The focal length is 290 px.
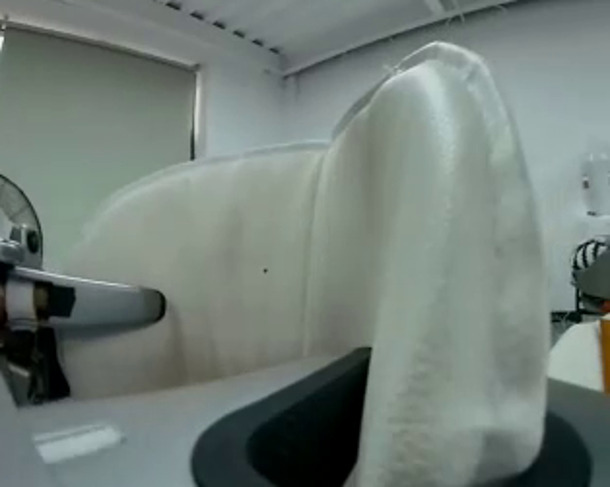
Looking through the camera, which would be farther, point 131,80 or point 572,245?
point 131,80

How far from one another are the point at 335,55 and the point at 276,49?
75.3cm

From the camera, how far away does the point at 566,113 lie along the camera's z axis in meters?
1.523

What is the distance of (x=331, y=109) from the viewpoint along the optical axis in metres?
3.069

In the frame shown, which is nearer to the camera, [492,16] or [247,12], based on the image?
[492,16]

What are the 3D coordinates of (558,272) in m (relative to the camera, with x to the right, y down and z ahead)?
(1.935, 0.285, 1.744)

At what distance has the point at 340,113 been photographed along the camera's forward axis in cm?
298.3

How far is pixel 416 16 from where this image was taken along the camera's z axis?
83.30 inches

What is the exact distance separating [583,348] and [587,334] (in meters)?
0.084

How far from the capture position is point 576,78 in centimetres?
141.1

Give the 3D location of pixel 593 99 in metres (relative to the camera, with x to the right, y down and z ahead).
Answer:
(2.108, -1.082, 1.352)

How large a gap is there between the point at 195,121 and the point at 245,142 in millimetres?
558

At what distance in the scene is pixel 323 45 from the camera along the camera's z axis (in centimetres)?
286.2

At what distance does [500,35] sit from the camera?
5.762 feet

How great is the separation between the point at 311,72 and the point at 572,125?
2.840 metres

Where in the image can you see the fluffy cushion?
(432, 284)

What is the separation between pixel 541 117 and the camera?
1667 millimetres

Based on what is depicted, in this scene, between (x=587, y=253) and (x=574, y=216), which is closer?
(x=587, y=253)
